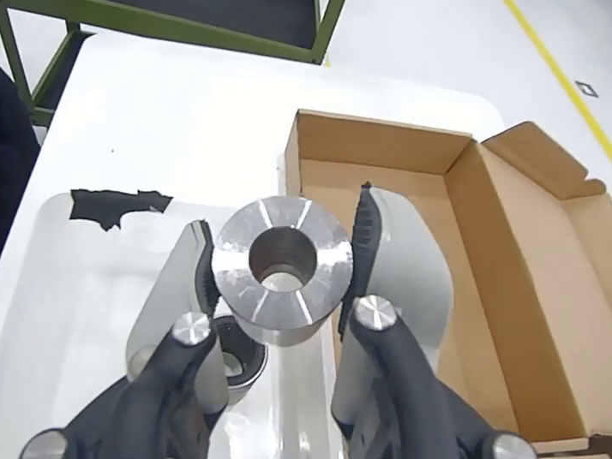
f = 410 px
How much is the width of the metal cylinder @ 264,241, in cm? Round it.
It's about 4 centimeters across.
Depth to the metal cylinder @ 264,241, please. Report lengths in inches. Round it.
Depth: 5 inches.
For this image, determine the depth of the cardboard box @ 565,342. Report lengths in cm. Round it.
Somewhere near 35 centimeters.
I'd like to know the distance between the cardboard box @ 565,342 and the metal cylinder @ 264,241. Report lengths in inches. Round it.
14 inches
